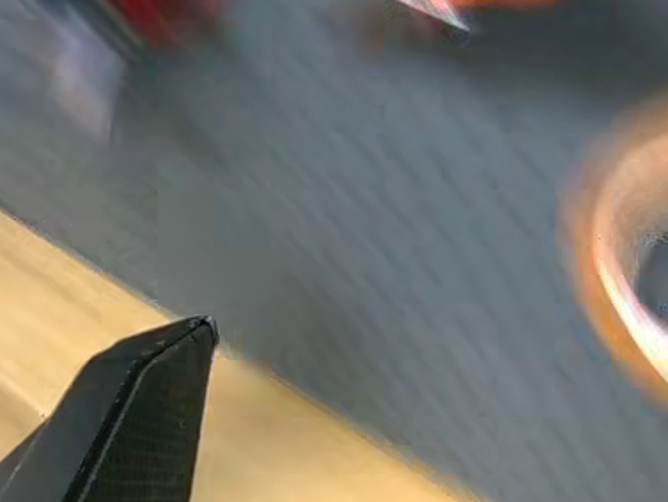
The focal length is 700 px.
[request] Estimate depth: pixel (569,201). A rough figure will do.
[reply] It's roughly 23 cm from the lens.
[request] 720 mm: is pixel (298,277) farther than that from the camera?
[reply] No
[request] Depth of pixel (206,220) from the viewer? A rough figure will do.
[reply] Maybe 36 cm.
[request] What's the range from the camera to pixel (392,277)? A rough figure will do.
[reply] Around 30 cm.
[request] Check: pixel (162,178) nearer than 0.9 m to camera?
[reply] Yes
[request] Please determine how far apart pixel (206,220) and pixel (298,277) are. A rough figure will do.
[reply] That's roughly 6 cm.
